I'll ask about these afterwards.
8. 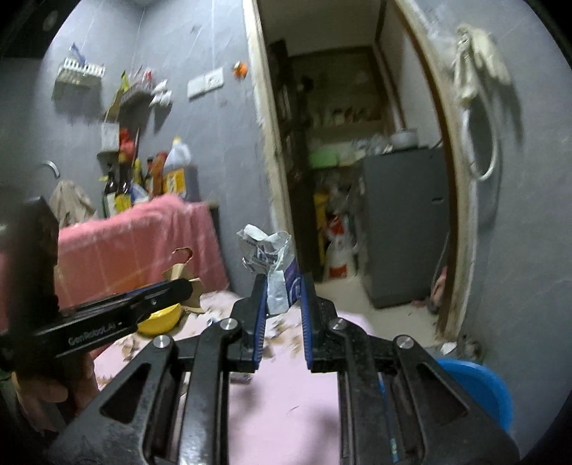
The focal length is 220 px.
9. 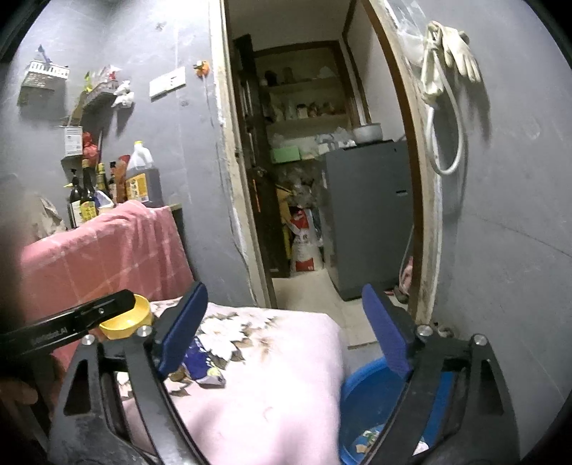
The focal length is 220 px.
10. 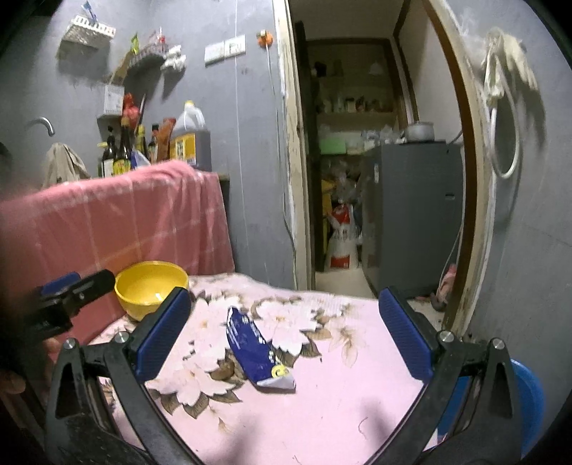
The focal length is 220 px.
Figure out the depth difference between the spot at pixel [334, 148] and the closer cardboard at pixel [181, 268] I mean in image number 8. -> 1730 mm
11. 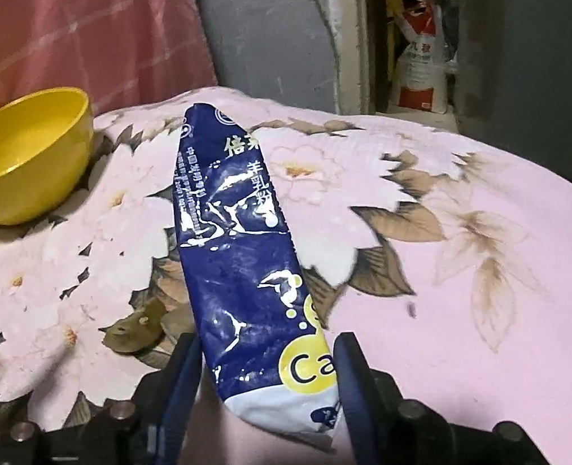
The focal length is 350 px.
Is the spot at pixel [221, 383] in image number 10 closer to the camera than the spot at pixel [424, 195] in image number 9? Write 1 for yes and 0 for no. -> 1
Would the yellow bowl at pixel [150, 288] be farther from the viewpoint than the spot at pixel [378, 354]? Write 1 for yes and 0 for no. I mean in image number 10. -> 1
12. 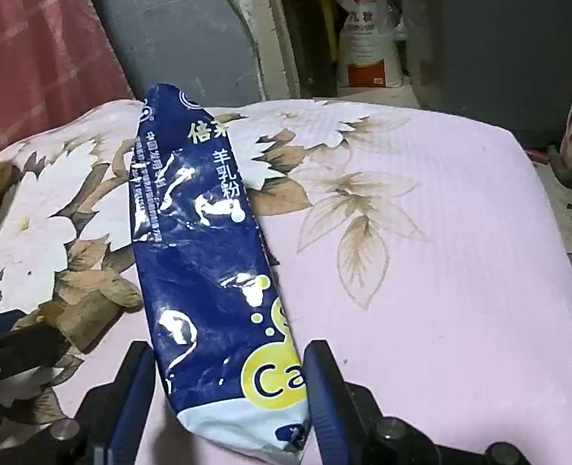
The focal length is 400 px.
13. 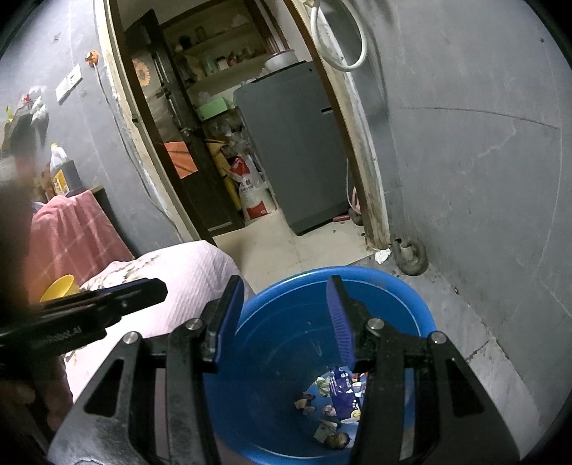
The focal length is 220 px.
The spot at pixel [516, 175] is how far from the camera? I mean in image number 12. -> 186 mm
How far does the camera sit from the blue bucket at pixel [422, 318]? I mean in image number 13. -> 179 mm
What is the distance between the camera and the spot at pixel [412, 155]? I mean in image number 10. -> 881 mm
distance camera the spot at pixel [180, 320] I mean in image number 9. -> 80 mm
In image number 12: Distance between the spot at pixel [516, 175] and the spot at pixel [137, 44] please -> 604 mm
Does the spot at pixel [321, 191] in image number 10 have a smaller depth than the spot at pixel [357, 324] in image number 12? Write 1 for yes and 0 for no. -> 0
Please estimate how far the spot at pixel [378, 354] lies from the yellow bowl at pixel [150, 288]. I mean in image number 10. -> 405 mm
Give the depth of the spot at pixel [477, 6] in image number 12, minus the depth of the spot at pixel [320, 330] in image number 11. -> 628 mm
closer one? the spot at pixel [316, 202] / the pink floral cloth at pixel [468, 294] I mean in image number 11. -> the pink floral cloth at pixel [468, 294]
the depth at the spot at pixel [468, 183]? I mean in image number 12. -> 174 mm
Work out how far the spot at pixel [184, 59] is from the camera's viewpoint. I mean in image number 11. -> 455 mm
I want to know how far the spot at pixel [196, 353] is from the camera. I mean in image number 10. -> 248 mm
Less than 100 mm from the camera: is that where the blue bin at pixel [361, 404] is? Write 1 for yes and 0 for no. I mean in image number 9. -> 0
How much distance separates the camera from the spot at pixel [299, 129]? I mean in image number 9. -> 1907 mm
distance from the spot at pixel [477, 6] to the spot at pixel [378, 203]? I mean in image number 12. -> 889 mm
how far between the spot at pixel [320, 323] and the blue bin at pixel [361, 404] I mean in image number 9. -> 217 mm
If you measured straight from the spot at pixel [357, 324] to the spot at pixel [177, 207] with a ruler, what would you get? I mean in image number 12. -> 73 mm
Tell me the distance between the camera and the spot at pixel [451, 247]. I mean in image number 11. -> 133 mm
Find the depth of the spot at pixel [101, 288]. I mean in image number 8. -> 320 mm
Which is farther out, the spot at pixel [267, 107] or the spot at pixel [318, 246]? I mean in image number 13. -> the spot at pixel [318, 246]
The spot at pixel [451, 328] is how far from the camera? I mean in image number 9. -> 687 mm
